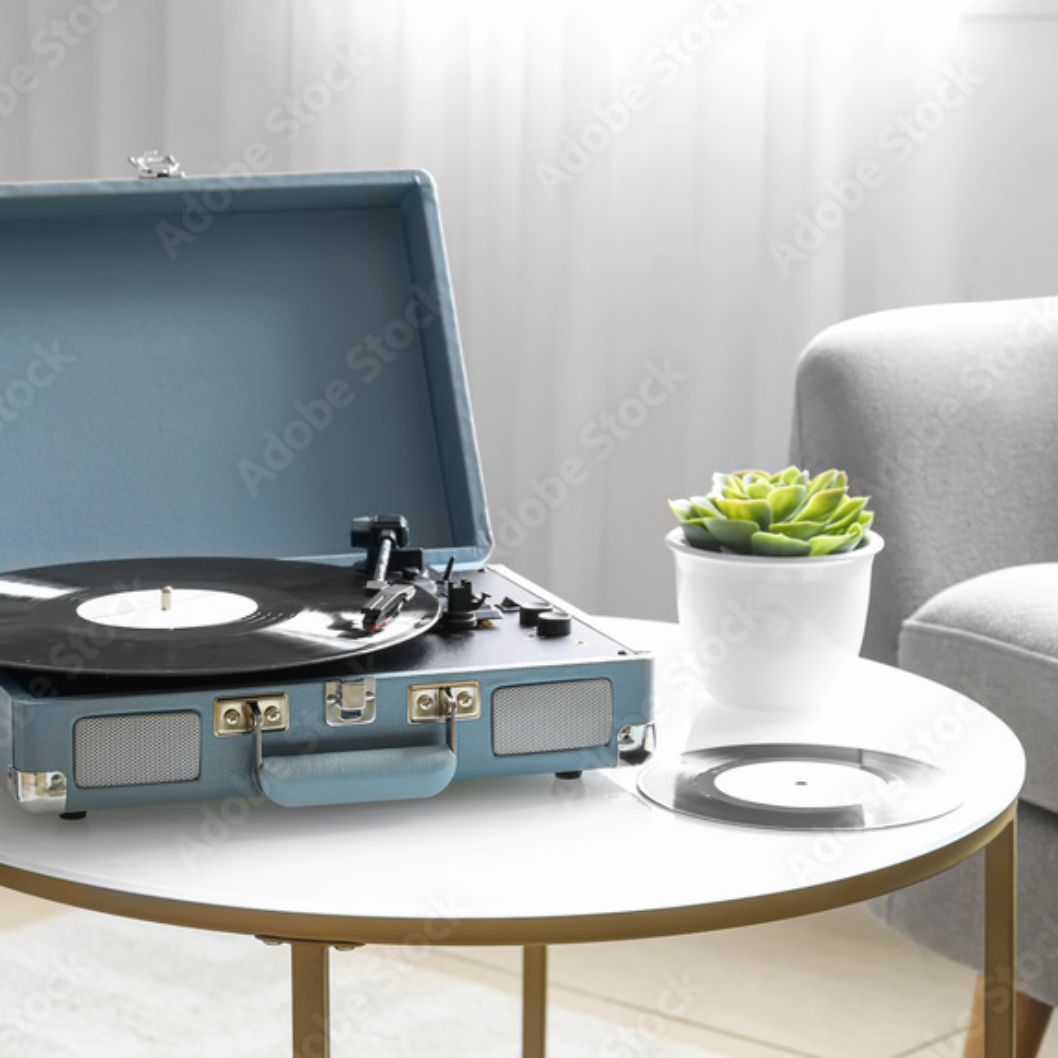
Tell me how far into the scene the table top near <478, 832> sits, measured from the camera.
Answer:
Depth: 1.69 meters.
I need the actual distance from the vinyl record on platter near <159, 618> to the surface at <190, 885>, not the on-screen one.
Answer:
Looks like 0.20 meters.
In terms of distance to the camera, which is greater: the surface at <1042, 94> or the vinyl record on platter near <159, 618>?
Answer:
Looks like the surface at <1042, 94>.
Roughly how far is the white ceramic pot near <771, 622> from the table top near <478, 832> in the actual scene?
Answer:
Close to 0.28 meters.
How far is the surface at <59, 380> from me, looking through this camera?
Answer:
Its depth is about 1.99 meters.
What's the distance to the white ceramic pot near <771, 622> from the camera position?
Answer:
Roughly 1.87 meters.
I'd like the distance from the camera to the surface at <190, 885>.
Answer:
1.62 meters, roughly.
